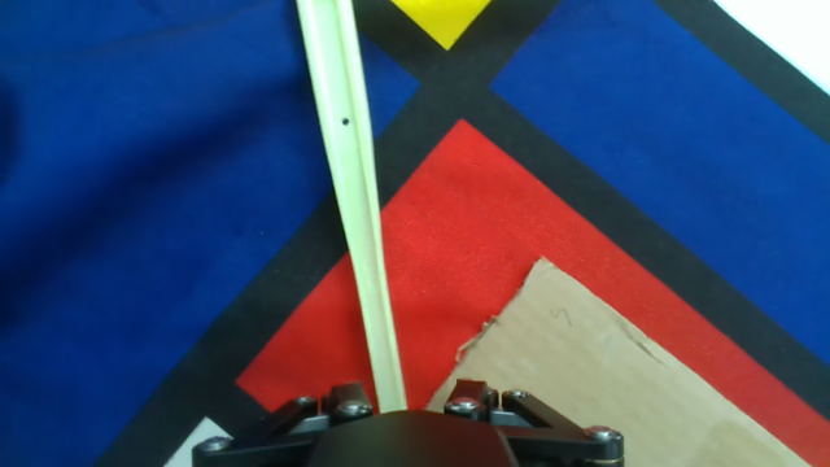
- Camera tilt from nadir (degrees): 4
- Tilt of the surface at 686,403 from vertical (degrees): 89
